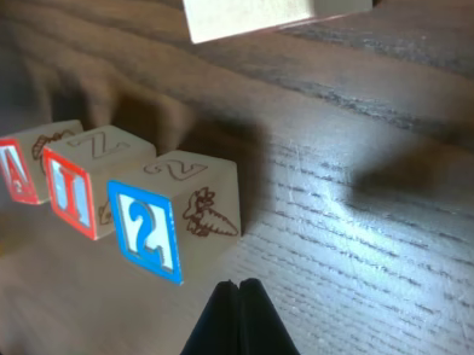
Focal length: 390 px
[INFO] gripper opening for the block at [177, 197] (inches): 1.5
